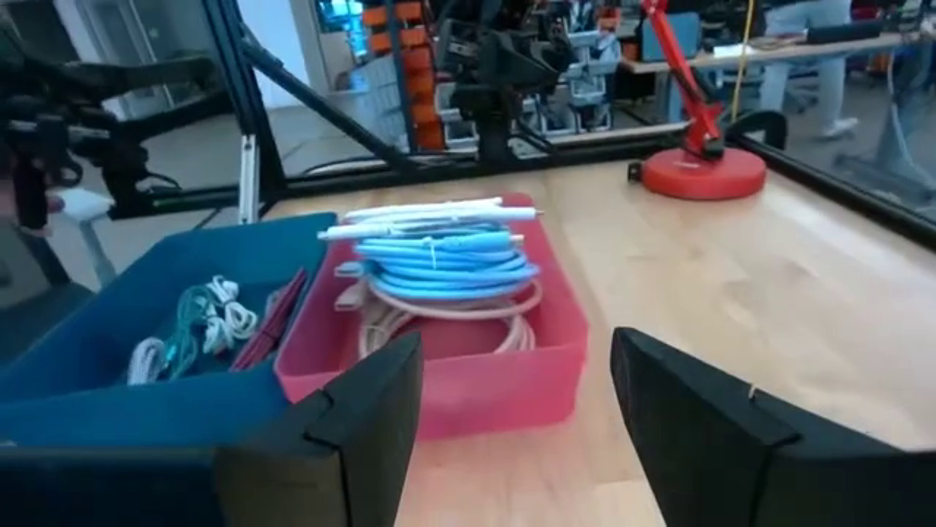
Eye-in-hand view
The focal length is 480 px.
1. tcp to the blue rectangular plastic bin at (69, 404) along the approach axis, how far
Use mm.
130
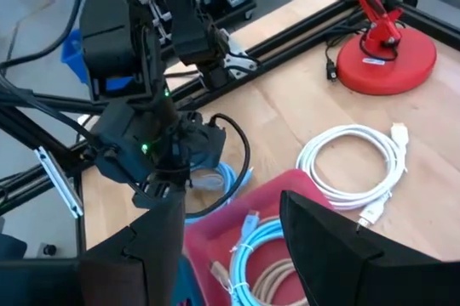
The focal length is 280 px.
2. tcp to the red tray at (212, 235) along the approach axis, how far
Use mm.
248
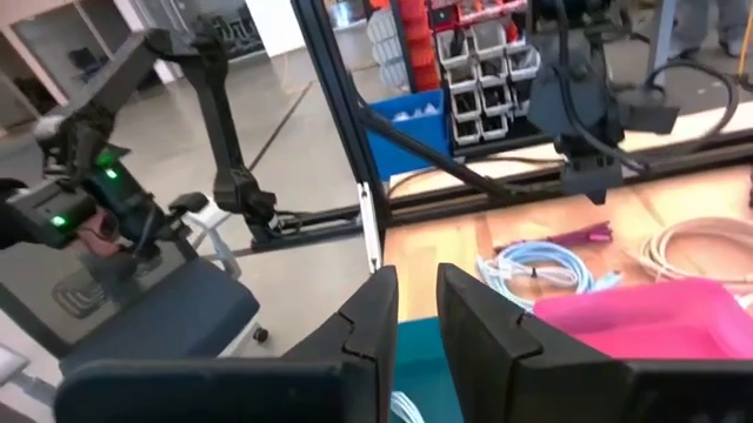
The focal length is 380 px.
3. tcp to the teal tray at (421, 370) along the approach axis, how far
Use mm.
280
